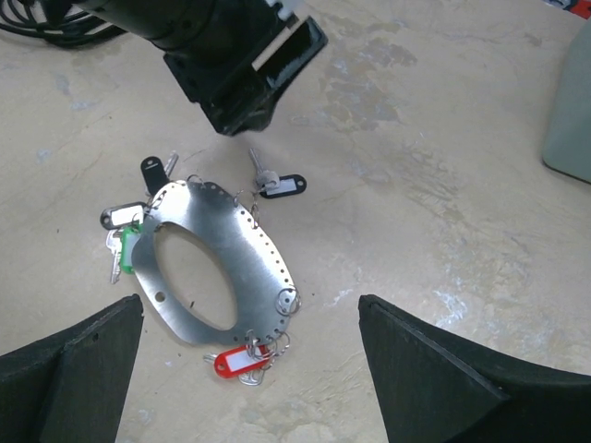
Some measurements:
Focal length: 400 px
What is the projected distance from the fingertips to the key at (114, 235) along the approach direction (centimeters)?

17.6 centimeters.

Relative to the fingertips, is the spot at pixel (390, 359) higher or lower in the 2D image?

Lower.

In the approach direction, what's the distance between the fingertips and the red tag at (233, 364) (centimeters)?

6.4 centimeters.

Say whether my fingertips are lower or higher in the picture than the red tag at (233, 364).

Higher.

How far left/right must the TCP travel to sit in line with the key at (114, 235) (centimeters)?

Left: 13.4 centimeters.

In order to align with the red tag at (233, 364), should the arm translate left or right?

Left.

